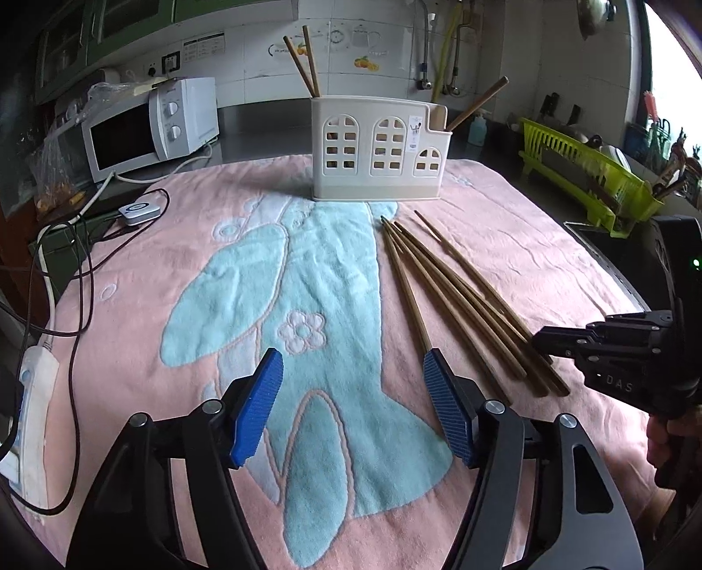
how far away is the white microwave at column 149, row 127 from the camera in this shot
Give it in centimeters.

51.4cm

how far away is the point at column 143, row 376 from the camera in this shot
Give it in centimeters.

14.9cm

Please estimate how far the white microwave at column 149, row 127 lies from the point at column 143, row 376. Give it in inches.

30.2in

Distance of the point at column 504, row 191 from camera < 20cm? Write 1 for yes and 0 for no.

0

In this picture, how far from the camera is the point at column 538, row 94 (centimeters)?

75.7cm

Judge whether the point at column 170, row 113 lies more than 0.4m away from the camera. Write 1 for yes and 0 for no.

1

